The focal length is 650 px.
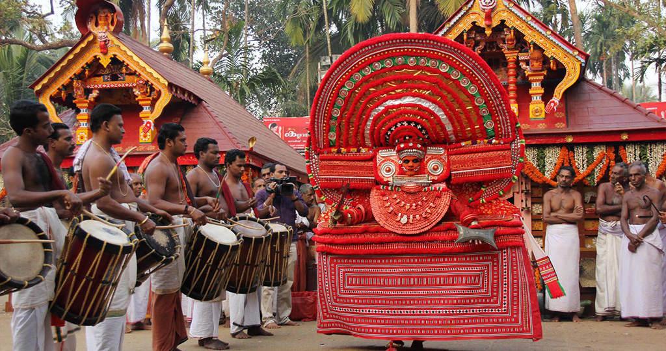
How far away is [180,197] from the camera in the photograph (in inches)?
234

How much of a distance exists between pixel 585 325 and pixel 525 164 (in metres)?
3.18

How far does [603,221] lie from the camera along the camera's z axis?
952 centimetres

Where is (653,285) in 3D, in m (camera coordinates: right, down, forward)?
(4.22, 1.44, 8.59)

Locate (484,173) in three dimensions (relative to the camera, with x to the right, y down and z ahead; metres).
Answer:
(1.43, -0.02, 6.15)

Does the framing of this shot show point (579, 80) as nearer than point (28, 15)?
Yes

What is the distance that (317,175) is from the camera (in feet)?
21.9

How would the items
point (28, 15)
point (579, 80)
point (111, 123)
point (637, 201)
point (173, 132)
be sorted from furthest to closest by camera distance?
point (28, 15)
point (579, 80)
point (637, 201)
point (173, 132)
point (111, 123)

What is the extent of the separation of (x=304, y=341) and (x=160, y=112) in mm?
6623

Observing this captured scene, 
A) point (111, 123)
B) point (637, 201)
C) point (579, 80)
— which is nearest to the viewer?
point (111, 123)

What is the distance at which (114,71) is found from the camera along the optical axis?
12.7 m

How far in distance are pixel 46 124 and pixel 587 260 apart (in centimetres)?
940

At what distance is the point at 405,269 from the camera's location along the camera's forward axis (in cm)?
621

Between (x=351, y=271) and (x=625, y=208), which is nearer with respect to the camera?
(x=351, y=271)

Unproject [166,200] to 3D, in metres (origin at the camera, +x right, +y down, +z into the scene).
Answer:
(-1.50, 0.23, 5.88)

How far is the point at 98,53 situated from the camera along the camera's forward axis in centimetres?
1238

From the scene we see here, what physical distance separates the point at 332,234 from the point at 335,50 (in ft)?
96.7

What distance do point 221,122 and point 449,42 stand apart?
796 cm

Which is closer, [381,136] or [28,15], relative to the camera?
[381,136]

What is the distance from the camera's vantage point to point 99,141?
197 inches

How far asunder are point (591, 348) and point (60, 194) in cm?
540

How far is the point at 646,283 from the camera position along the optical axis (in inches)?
339

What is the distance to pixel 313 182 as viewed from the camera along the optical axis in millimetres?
6715
